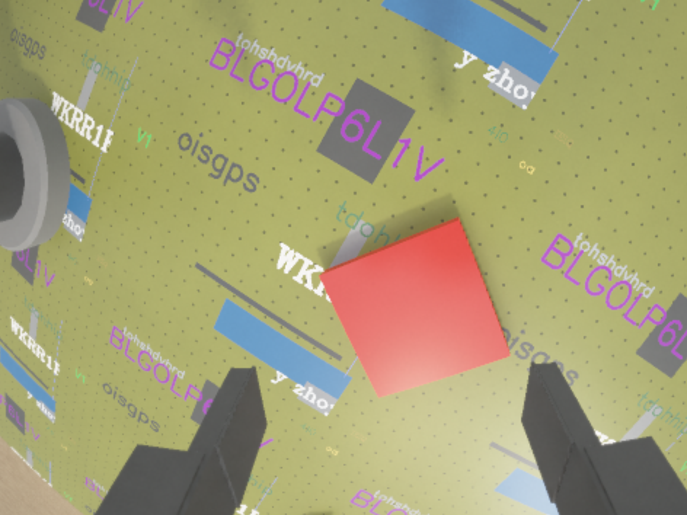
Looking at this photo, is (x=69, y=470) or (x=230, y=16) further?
(x=69, y=470)

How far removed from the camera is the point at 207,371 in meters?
0.221

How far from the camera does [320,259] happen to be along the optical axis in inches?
7.45

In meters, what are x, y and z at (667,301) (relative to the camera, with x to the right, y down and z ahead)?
(0.139, 0.019, 0.155)

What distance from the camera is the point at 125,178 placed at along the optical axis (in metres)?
0.205

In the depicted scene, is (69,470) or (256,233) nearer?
(256,233)

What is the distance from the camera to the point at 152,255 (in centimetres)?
21.2

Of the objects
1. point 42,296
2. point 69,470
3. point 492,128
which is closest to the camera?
point 492,128

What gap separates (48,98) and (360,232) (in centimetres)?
19.7

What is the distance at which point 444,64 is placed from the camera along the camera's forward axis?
15.7cm

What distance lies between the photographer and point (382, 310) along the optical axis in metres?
0.179

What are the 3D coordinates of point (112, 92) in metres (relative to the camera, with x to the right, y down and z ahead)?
(-0.119, -0.083, 0.196)

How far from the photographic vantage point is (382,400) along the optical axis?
0.655 feet

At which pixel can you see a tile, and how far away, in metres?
(417, 309), 0.175 metres

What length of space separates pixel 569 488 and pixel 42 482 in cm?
292.7

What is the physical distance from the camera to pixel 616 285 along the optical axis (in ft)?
0.526

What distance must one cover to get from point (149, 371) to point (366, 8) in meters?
0.215

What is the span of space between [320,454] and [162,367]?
0.323ft
